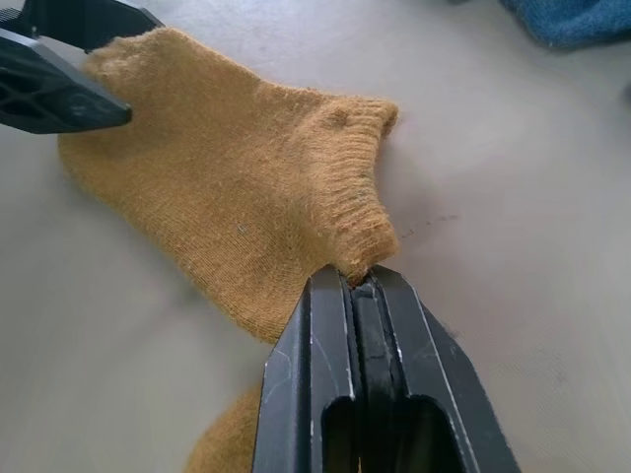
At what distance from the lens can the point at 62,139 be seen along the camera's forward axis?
163 millimetres

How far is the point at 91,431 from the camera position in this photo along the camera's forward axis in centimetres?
11.8

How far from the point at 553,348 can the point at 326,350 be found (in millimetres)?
73

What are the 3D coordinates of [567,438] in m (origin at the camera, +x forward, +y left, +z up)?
(0.092, -0.062, -0.048)

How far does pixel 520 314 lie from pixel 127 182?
0.461 ft

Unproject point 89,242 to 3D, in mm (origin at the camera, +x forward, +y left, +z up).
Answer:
(154, 88, -2)

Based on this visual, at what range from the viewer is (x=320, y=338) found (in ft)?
0.212

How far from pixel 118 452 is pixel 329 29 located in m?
0.182

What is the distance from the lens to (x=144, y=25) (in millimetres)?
180

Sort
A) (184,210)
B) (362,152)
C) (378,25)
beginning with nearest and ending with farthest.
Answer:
(362,152), (184,210), (378,25)

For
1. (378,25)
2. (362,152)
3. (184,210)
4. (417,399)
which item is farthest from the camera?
(378,25)

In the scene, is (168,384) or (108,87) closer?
(168,384)

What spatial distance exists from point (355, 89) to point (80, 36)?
13.6 cm

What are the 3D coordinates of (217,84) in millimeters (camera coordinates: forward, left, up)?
(151, 36, 60)

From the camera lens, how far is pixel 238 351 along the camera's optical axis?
12.0 cm

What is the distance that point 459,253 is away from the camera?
11.7cm

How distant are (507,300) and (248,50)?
15.4 centimetres

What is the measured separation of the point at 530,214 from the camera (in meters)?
0.118

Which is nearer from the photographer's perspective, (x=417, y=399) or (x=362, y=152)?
(x=417, y=399)

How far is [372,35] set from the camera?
16.7 centimetres

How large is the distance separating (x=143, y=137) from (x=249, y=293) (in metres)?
0.085

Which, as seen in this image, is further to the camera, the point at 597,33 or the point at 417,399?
the point at 597,33

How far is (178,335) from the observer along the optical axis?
0.415 ft
